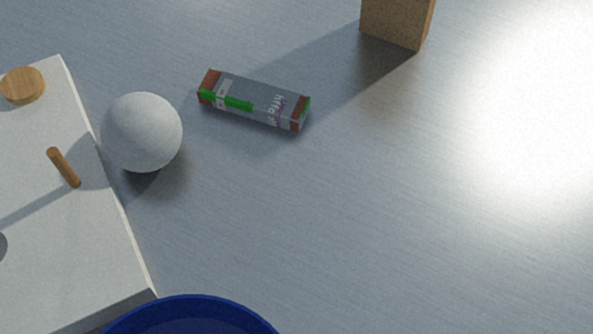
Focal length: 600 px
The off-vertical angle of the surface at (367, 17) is 0°.
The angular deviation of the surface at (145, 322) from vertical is 23°.
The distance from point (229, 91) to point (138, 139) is 8.8 centimetres.
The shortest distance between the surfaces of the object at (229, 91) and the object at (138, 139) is 2.9 centimetres.
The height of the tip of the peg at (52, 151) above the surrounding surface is 4.3 centimetres.
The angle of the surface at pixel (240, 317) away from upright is 23°.
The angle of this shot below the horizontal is 61°.
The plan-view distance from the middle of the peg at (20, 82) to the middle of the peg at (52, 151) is 9.7 centimetres.
